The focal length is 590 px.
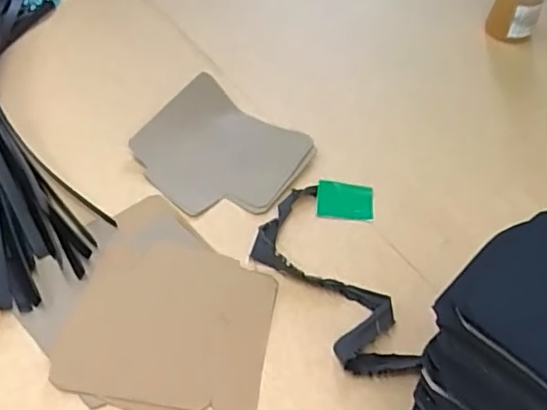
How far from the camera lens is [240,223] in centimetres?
59.6

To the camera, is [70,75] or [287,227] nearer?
[287,227]

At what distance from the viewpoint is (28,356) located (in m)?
0.499

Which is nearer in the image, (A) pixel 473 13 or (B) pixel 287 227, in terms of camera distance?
(B) pixel 287 227

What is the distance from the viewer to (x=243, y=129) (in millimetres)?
667

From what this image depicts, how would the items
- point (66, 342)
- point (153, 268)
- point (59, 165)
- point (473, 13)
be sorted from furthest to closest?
point (473, 13)
point (59, 165)
point (153, 268)
point (66, 342)

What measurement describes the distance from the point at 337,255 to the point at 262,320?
4.00 inches

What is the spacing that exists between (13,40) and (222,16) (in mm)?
292

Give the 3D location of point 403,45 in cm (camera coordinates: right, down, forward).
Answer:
(17.4, -21.3, 78.2)

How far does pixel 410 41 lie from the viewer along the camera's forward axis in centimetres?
78.6

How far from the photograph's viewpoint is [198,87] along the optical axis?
0.685 m

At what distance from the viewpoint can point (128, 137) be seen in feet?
2.173

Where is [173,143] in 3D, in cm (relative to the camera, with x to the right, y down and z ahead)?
(-11.1, -6.8, 64.9)

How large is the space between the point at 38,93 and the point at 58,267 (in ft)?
0.887

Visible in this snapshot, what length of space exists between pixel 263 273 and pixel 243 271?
0.78 inches

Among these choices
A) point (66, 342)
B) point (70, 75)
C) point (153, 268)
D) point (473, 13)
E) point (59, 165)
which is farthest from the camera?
point (473, 13)

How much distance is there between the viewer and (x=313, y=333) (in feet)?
1.716

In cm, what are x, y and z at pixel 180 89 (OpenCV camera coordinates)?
(-10.9, -13.6, 69.1)

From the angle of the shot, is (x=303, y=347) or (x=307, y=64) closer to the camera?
(x=303, y=347)

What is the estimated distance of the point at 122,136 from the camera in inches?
26.04

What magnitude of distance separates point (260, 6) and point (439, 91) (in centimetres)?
28.6

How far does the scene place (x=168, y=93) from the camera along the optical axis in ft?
2.254

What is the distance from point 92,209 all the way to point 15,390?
188mm
